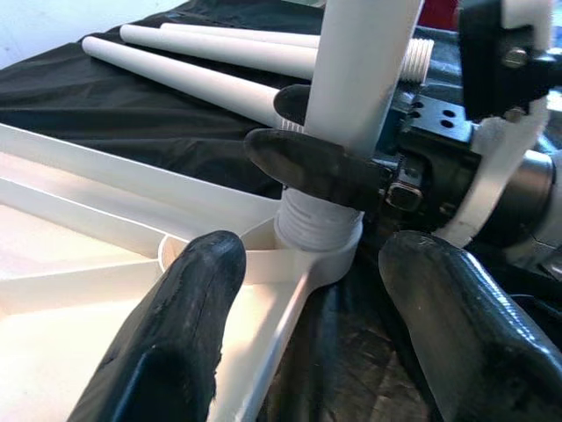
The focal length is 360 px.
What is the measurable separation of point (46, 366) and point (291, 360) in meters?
0.123

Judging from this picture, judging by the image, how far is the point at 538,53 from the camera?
106mm

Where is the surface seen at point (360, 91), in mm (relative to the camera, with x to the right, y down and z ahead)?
(30, -48, 146)

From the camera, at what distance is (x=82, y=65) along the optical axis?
0.514 metres

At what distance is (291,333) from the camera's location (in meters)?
0.191

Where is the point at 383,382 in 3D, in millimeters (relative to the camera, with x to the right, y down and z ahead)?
(47, 84, 174)

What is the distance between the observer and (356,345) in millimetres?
189

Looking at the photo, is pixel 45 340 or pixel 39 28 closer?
pixel 45 340

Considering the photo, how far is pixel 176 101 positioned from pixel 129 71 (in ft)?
0.429

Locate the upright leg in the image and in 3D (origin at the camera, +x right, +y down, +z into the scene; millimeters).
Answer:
(351, 79), at (26, -52, 143)

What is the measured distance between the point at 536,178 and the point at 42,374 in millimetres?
245

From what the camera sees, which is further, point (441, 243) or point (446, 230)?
point (446, 230)

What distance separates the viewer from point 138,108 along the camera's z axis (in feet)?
1.334

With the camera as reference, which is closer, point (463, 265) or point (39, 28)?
point (463, 265)

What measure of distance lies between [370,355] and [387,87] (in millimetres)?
130

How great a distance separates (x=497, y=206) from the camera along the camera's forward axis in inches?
6.04

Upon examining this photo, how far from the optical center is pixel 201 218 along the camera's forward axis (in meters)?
0.255

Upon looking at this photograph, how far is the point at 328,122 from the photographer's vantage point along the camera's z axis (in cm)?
15.6
